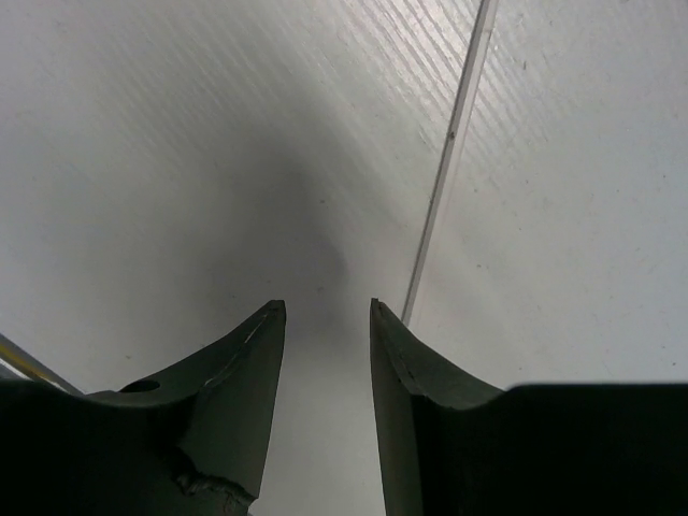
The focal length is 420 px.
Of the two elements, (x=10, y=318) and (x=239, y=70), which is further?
(x=10, y=318)

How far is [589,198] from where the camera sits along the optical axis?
176 mm

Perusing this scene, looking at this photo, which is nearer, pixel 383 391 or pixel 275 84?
pixel 383 391

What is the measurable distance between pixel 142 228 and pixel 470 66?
146mm

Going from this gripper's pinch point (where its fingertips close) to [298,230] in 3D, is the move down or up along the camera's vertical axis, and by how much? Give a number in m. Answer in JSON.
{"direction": "up", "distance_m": 0.031}

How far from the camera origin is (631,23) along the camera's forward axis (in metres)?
0.148

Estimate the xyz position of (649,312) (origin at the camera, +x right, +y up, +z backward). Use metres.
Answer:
(0.148, -0.023, -0.201)

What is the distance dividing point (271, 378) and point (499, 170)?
12.0 cm

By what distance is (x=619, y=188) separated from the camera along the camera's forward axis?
0.573 feet

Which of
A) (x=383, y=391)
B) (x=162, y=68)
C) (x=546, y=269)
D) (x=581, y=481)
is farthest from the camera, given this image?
(x=546, y=269)

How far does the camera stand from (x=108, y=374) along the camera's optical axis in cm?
21.1

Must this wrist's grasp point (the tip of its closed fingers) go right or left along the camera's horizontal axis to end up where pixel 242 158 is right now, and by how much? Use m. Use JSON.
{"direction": "left", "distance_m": 0.034}

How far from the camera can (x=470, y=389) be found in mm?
74

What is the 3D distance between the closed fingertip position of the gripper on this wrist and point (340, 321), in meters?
0.052

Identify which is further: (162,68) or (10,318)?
(10,318)

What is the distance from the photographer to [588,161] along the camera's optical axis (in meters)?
0.170

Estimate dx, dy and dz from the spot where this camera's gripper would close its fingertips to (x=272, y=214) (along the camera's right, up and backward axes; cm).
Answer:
(-2.4, 3.7, -2.7)

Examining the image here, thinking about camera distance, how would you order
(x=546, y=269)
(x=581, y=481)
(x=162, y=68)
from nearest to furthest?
(x=581, y=481), (x=162, y=68), (x=546, y=269)

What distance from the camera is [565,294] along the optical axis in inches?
7.71

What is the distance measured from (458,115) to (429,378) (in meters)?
0.116

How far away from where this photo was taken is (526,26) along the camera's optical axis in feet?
0.486

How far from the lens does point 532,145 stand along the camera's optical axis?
0.166m

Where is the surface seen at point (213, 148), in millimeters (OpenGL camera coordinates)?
(-51, 45, -165)

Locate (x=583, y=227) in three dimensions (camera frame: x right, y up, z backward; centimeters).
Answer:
(10.4, 1.6, -18.2)

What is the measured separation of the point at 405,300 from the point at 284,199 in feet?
0.236

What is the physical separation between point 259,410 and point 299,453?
0.483ft

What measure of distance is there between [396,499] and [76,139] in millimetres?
169
